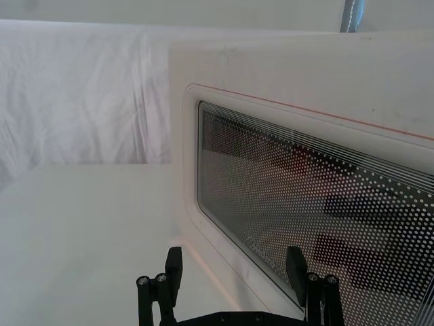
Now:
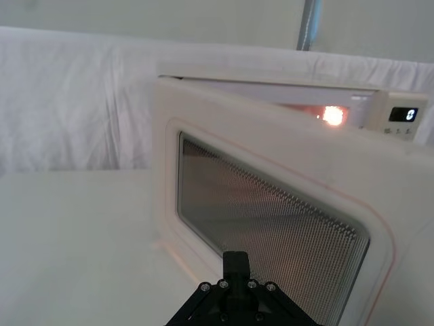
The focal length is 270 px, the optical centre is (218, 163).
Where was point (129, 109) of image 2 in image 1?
[156, 100]
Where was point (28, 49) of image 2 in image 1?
[59, 42]
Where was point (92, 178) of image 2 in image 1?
[117, 171]
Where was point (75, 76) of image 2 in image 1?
[103, 67]
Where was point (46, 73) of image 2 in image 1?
[76, 65]
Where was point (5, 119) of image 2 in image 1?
[38, 112]
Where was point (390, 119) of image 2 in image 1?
out of view
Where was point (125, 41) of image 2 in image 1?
[152, 29]
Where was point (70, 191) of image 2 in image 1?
[93, 183]
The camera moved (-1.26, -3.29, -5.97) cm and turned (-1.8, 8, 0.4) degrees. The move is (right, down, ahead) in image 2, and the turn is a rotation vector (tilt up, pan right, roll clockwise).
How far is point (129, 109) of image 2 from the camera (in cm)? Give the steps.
In image 1: (156, 100)
Lens distortion: small
With the camera's turn undone = (156, 100) rotated by (1.8, -8, -0.4) degrees = (114, 89)
Disparity in y = 89 − 109 = -20 px
Pixels from centre = 89 − 163 = -74 px
Depth = (focal length × move down − pixels from centre × move ahead) / disparity = (270 × (-3.29) − (-74) × (-5.97)) / (-20) = (-888.3 − 441.78) / (-20) = -1330.08 / (-20) = 66.5 cm
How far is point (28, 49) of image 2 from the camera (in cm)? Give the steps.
In image 1: (59, 42)
Lens distortion: small
With the camera's turn undone = (59, 42) rotated by (1.8, -8, -0.4) degrees = (-1, 20)
Disparity in x = -1 − 28 = -29 px
Pixels from centre = -1 − 218 = -219 px
Depth = (focal length × move right − pixels from centre × move ahead) / disparity = (270 × (-1.26) − (-219) × (-5.97)) / (-29) = (-340.2 − 1307.43) / (-29) = -1647.63 / (-29) = 56.8 cm
